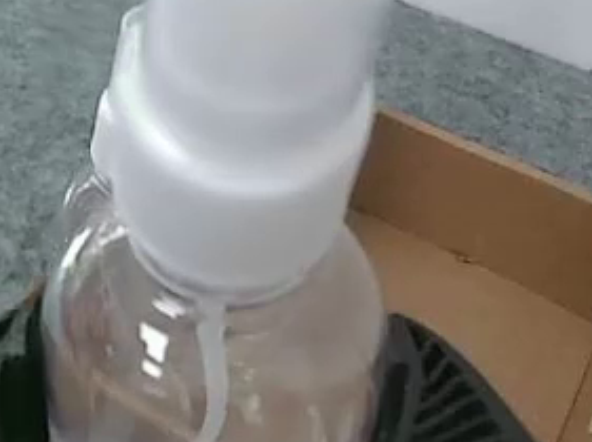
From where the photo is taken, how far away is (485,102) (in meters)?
0.460

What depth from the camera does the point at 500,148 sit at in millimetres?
437

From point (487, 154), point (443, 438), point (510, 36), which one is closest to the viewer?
point (443, 438)

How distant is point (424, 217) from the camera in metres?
0.374

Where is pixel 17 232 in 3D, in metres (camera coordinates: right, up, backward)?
(-0.110, -0.005, -0.368)

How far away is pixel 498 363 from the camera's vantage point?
34.6 centimetres

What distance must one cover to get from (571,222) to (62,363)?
0.855 feet

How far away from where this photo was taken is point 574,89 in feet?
1.542

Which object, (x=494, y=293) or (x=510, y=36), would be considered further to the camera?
(x=510, y=36)

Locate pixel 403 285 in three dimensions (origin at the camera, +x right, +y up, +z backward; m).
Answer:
(0.039, -0.023, -0.361)

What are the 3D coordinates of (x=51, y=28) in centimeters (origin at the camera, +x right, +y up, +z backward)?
(-12.2, 9.6, -45.9)

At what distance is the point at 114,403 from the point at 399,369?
3.5 centimetres

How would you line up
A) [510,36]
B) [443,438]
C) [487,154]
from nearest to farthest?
[443,438] < [487,154] < [510,36]

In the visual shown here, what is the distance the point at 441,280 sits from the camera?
366 mm

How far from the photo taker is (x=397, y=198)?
0.376 meters

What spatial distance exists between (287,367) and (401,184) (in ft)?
0.873

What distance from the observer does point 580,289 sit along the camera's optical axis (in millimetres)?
359

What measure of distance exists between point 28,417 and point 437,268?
26.7 cm

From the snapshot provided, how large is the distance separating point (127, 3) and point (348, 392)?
396 mm

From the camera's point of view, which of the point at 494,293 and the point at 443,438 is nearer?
the point at 443,438

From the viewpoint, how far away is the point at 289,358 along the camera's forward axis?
0.362ft
